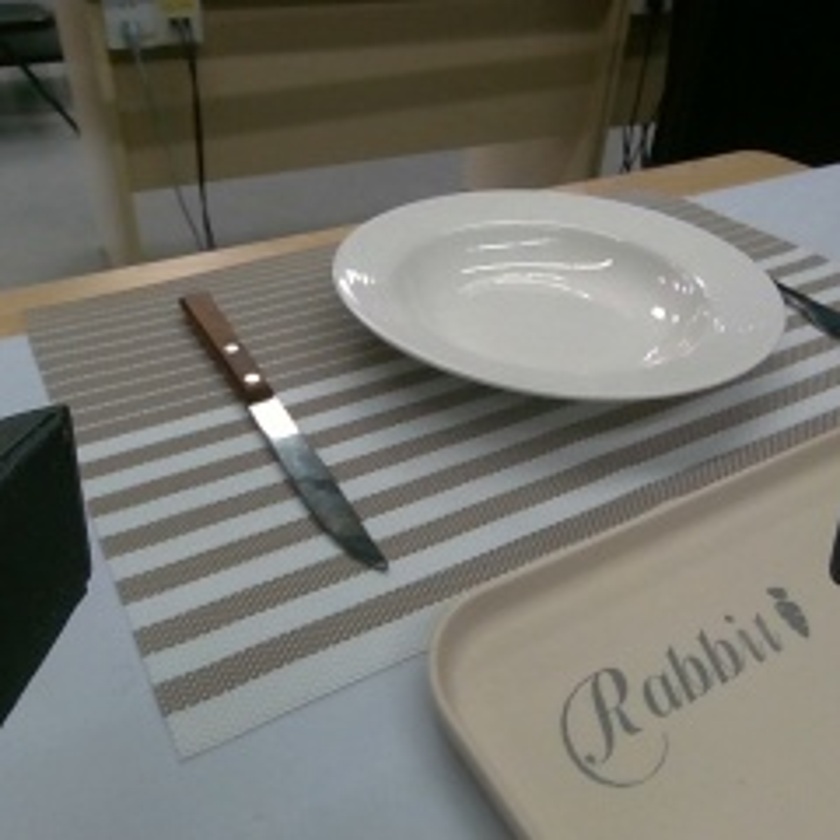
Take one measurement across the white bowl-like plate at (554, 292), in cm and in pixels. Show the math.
Real size ≈ 20.7 cm
Edges: (333, 260), (783, 329)
Size in the image = sqrt((783 - 333)^2 + (329 - 260)^2) = 455 px
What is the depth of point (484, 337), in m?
0.376
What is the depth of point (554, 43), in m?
1.781
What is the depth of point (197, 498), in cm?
28.7
